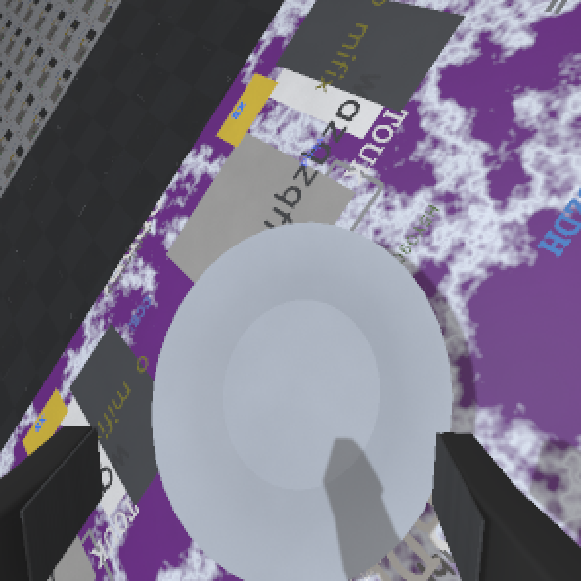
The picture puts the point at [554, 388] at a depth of 15.6 centimetres.
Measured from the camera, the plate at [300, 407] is 20.2 centimetres away.
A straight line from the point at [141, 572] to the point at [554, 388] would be 20.7 centimetres long.
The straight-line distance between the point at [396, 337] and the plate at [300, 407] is 5.4 centimetres.
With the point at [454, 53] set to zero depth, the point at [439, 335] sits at -4.6 centimetres.
